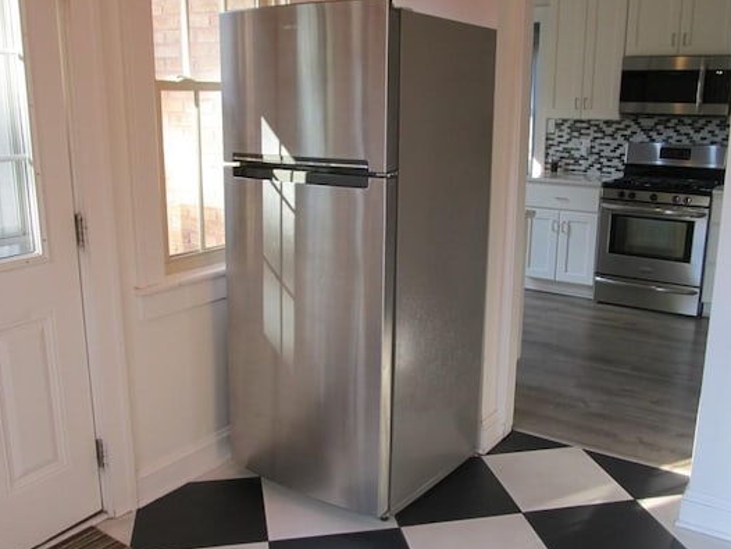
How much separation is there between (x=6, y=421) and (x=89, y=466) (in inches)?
14.2

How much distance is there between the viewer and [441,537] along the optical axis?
2328 mm

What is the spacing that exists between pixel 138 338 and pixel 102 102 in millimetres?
758

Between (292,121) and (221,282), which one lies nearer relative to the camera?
(292,121)

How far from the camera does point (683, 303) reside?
476cm

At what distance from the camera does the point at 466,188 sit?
2.48 metres

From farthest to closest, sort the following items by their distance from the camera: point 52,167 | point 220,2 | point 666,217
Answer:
point 666,217 > point 220,2 > point 52,167

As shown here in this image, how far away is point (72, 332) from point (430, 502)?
4.37 ft

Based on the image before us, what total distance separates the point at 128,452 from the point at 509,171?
170cm

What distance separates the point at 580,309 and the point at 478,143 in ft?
9.09

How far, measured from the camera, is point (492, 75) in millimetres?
2553

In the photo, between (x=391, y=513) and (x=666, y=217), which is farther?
(x=666, y=217)

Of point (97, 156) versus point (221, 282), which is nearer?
point (97, 156)

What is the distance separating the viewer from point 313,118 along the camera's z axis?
2.17 metres

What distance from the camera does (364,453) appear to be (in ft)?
7.53

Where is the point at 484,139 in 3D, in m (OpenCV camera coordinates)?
(0.42, -0.48, 2.55)

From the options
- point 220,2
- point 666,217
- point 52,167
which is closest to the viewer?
point 52,167

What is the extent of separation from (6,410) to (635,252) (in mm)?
4104

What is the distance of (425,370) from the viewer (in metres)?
2.40

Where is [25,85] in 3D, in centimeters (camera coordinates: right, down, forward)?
(-93, -52, 197)

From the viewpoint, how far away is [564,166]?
18.9 feet

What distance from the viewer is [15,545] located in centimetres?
214

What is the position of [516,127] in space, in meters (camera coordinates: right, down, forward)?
(0.57, -0.56, 2.70)
